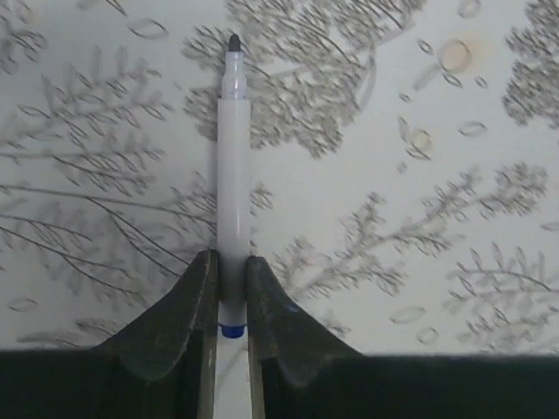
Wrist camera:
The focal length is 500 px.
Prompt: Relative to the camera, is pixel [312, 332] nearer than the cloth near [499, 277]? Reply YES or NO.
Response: YES

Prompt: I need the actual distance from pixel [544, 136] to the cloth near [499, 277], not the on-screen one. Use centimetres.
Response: 4.8 cm

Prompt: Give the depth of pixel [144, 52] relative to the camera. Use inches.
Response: 5.2 in

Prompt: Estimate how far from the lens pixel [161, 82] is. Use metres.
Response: 0.134 m

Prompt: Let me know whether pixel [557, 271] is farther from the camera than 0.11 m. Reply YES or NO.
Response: YES

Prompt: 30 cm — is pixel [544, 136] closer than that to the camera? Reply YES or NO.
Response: YES

